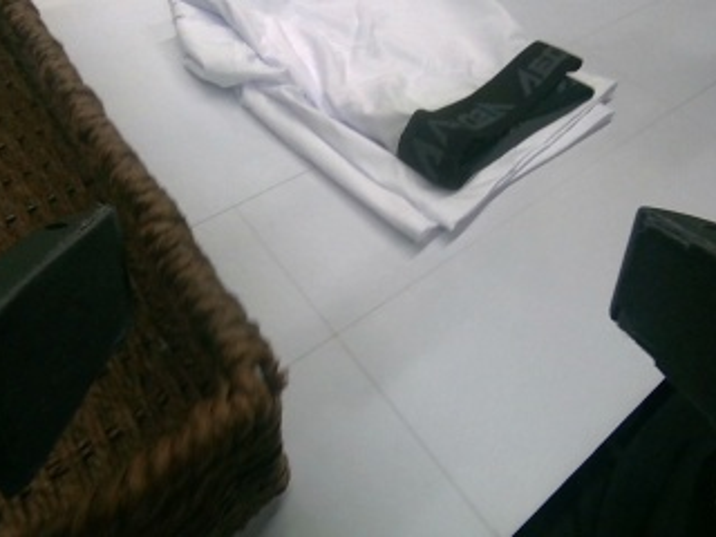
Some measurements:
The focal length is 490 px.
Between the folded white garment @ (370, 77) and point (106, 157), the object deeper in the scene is the folded white garment @ (370, 77).
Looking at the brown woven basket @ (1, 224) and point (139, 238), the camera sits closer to point (139, 238).
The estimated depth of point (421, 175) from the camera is 274 mm.
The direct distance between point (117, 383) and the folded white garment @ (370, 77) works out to 232 mm.
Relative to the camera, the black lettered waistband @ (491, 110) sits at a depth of 306 mm.
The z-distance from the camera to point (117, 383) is 196 mm.
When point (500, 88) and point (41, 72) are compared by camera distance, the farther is point (500, 88).
